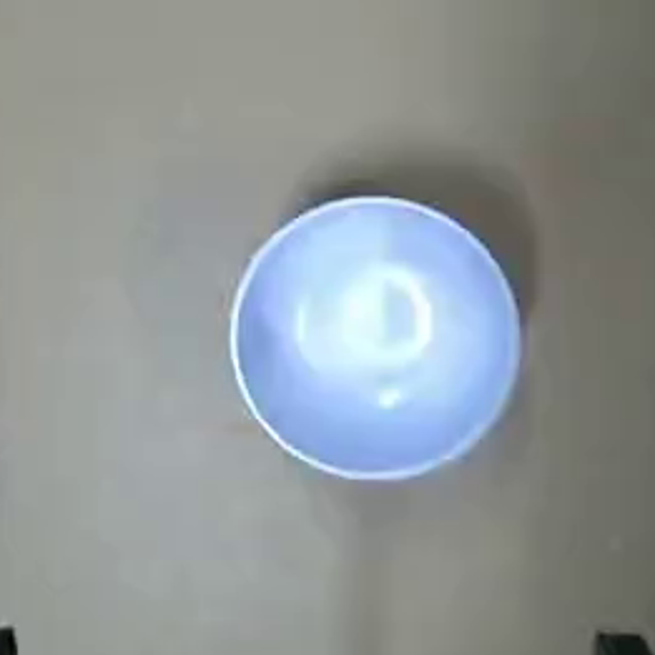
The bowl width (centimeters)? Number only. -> 14.2
